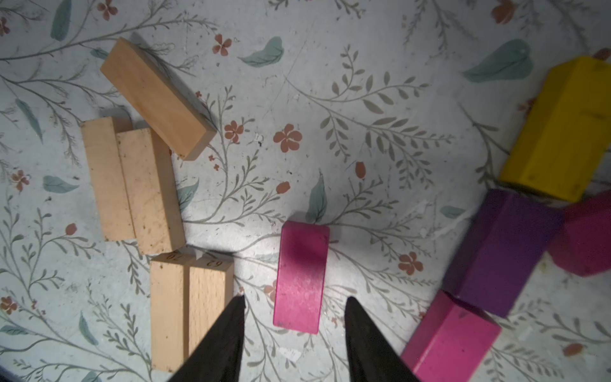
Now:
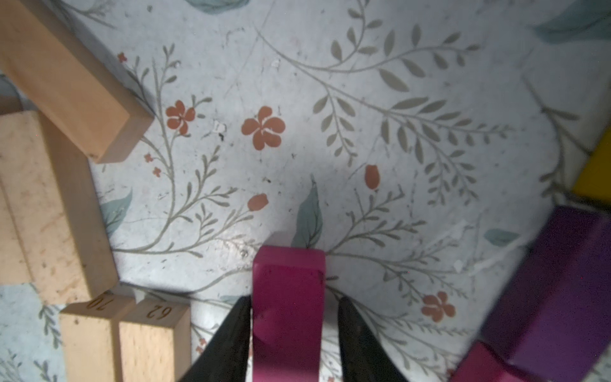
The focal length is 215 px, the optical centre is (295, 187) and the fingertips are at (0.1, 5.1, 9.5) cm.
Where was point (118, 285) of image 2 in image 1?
[185, 246]
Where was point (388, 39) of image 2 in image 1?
[368, 81]
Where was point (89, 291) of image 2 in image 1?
[171, 245]
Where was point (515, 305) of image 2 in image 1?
[461, 259]
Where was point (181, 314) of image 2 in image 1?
[229, 265]
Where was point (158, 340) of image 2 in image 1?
[215, 280]
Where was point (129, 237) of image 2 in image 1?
[195, 212]
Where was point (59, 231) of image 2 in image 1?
[156, 204]
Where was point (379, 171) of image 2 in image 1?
[365, 166]
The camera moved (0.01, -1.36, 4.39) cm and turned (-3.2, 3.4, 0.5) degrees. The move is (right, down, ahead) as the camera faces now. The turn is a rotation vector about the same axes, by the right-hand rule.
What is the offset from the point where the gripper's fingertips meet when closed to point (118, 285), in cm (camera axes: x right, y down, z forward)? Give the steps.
In image 1: (185, 246)
Lens distortion: small
Corrected for the turn = (185, 246) rotated by (3.2, -3.4, -0.5) degrees = (171, 236)
Disparity in x = 171 − 118 = 53 px
Pixels from centre = 171 − 295 = -124 px
Depth = (focal length × move right − pixels from centre × move ahead) ÷ disparity = (215 × 0.01 − (-124) × 4.39) ÷ 53 = (2.15 − (-544.36)) ÷ 53 = 546.51 ÷ 53 = 10.3 cm
Right of the camera ≈ -8.5 cm
Down from the camera ≈ 4.4 cm
From the fingertips = (right, down, depth) − fingertips = (-8.5, 4.4, 10.3) − (0.1, 5.1, 9.5) = (-8.6, -0.7, 0.8) cm
Between the fingers? no
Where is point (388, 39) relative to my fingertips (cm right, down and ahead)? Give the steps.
In image 1: (368, 81)
Lens distortion: small
Corrected for the turn = (368, 81) rotated by (3.2, -3.4, -0.5) degrees = (355, 67)
Disparity in x = 355 − 388 = -33 px
Pixels from centre = 355 − 295 = 60 px
Depth = (focal length × move right − pixels from centre × move ahead) ÷ disparity = (215 × 0.01 − 60 × 4.39) ÷ (-33) = (2.15 − 263.4) ÷ (-33) = -261.25 ÷ (-33) = 7.9 cm
Right of the camera ≈ 3.4 cm
Down from the camera ≈ -5.1 cm
From the fingertips = (right, down, depth) − fingertips = (3.4, -5.1, 7.9) − (0.1, 5.1, 9.5) = (3.3, -10.2, -1.6) cm
Between the fingers? no
